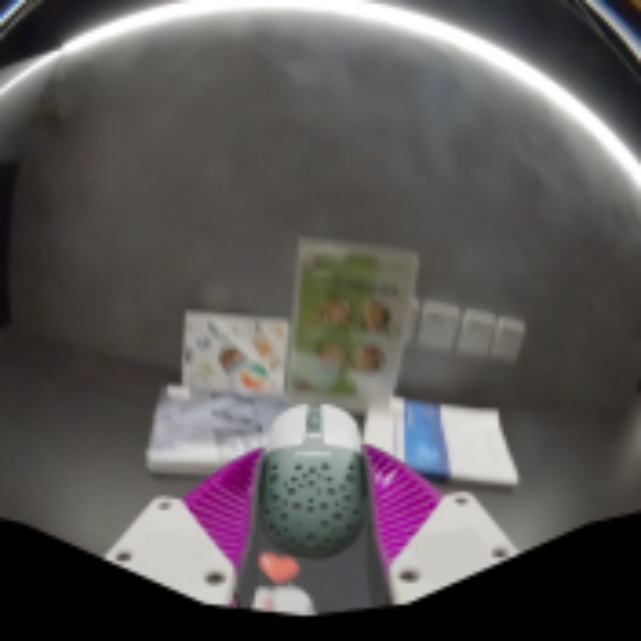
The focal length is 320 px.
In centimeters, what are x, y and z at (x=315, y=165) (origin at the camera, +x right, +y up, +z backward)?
(-0.8, 30.6, -57.8)

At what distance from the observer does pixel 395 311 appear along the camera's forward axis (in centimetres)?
57.4

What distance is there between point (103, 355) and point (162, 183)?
43.2cm

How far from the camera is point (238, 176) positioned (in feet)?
1.897

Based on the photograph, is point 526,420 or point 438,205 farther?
point 526,420

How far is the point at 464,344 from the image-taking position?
674 mm

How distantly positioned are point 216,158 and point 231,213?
124 mm

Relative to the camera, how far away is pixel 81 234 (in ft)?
1.929

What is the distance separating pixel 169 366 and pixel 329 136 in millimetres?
609

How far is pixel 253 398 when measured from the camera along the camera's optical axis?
0.595 metres

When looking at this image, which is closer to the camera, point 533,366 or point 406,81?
point 406,81

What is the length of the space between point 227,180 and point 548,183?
76.0 cm

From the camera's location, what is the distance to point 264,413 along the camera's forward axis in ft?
1.822

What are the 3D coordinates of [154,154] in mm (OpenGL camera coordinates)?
(-355, 365, -555)

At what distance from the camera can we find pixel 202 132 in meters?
0.550

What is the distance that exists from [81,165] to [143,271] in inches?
13.87

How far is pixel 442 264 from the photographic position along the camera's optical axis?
63.3cm

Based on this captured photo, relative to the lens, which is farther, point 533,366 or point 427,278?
point 533,366

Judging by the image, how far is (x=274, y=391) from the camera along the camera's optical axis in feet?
2.118

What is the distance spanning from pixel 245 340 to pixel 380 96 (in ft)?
1.937

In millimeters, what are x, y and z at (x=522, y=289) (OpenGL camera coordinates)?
(486, 76, -651)
